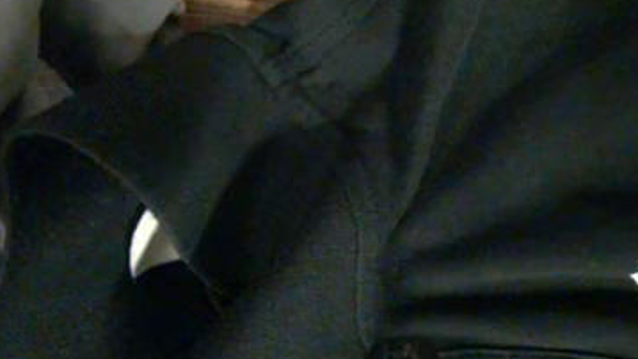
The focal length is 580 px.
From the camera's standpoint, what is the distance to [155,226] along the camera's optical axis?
167 mm

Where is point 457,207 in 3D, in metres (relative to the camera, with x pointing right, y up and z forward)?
(0.043, -0.008, 0.173)

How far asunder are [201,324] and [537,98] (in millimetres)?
120

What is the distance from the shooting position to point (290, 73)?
0.566 ft

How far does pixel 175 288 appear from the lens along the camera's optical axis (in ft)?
0.563

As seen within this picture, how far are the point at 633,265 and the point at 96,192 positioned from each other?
15.3 cm

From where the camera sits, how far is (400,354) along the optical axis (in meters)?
0.086

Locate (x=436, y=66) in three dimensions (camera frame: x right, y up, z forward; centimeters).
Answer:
(3.5, 3.3, 16.8)

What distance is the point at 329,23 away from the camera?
171 millimetres

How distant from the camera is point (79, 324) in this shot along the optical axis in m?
0.153

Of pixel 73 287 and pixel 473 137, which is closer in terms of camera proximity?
pixel 73 287

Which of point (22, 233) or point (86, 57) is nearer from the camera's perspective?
point (22, 233)

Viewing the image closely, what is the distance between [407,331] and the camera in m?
0.178

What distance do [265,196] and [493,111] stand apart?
0.241 ft

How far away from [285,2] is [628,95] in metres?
0.109

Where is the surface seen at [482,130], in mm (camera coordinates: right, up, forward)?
(51, 15, 173)

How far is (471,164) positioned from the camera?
17.3 centimetres

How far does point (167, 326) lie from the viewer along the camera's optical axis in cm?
16.9

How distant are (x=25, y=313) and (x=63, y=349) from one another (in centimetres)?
1.3

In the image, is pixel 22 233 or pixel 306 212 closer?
pixel 22 233

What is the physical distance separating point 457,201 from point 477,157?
0.049ft
